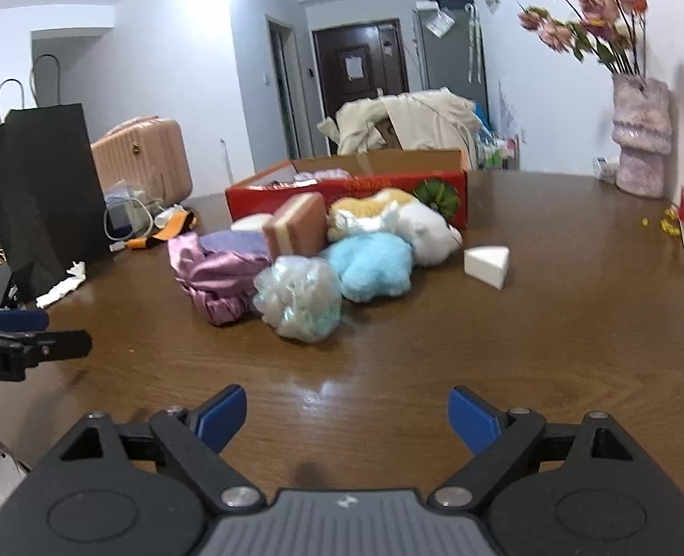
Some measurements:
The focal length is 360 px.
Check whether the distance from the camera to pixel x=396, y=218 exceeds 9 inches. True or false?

True

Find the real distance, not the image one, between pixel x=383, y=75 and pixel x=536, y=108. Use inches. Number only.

133.1

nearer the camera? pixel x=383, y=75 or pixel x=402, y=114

pixel x=402, y=114

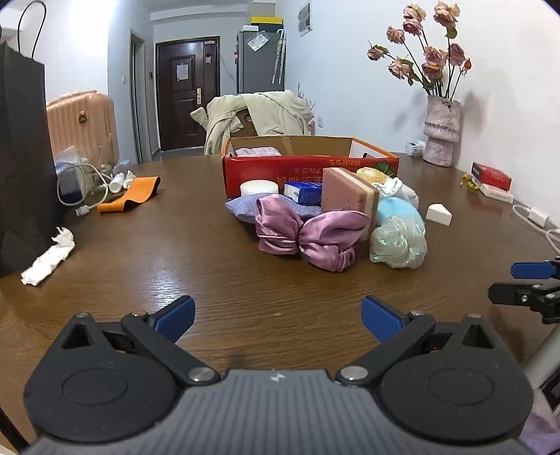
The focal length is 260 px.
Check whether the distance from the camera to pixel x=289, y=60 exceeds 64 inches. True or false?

True

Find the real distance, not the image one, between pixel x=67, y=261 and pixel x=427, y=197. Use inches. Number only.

24.7

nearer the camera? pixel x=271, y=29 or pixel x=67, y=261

pixel x=67, y=261

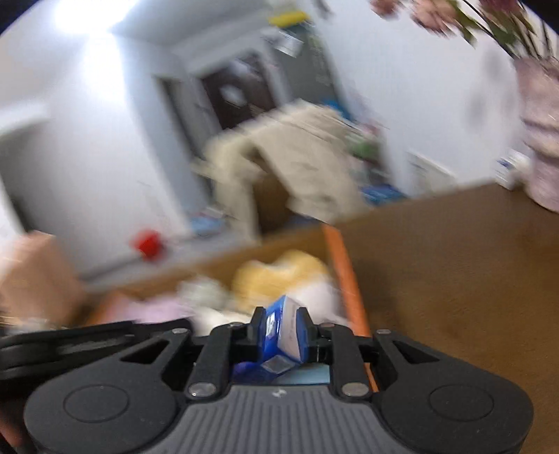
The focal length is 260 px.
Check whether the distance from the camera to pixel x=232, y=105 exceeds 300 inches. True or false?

False

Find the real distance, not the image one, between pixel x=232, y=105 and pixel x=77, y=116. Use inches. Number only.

102.5

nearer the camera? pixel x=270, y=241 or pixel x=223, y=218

pixel x=270, y=241

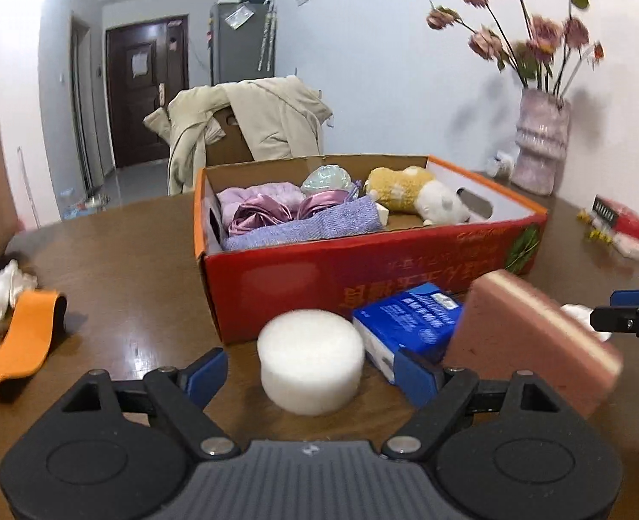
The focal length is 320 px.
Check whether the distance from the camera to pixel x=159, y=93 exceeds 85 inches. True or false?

True

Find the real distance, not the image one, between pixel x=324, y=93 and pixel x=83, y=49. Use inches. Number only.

119.9

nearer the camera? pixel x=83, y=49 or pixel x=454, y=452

pixel x=454, y=452

